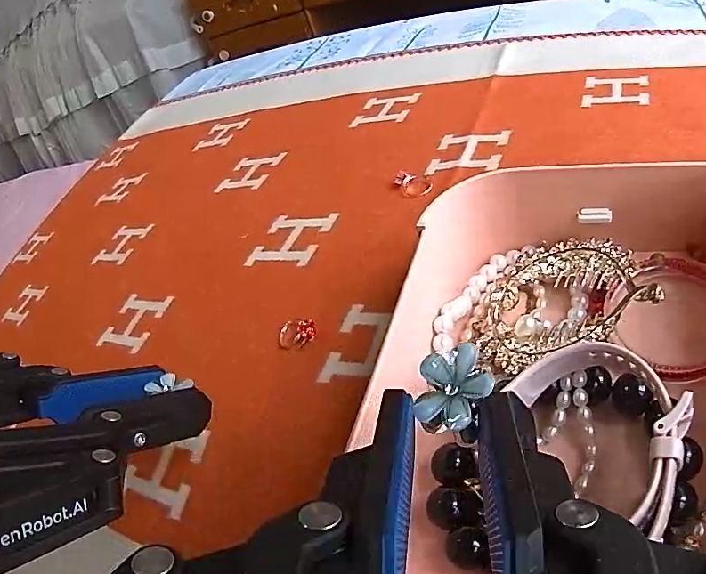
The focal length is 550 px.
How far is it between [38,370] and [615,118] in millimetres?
334

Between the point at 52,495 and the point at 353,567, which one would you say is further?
the point at 52,495

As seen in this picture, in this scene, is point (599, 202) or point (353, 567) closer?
point (353, 567)

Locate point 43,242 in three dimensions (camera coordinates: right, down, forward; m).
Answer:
(-0.320, -0.043, 0.493)

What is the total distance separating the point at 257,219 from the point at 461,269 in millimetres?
168

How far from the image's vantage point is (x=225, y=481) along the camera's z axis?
8.63 inches

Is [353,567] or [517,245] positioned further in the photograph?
[517,245]

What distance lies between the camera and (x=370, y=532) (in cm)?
7.5

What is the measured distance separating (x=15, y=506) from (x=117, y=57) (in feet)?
5.390

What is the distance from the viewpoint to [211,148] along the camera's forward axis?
0.479 m

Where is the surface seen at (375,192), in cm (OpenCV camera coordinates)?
(1.3, -5.7, 32.7)

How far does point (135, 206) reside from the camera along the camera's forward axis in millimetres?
452

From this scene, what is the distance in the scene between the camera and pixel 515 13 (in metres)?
0.488

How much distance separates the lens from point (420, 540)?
0.549 feet

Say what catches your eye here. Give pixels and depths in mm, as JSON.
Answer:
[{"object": "matching flower", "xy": [451, 384], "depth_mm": 121}]

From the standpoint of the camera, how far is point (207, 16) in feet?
4.394

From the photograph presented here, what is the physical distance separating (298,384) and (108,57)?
158.4 centimetres

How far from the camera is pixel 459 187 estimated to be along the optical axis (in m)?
0.218
